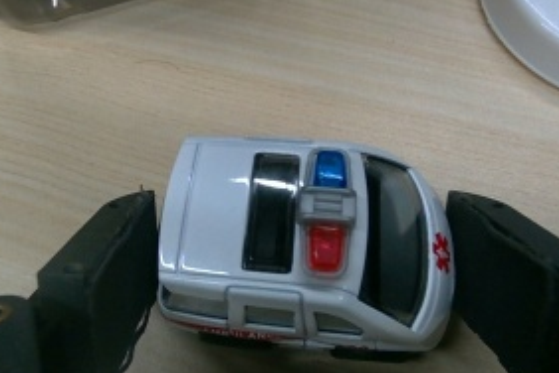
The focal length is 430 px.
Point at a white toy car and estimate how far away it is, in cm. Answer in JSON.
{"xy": [306, 262], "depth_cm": 7.0}
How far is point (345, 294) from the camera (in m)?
0.07
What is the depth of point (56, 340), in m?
0.06
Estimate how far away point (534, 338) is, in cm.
6.4
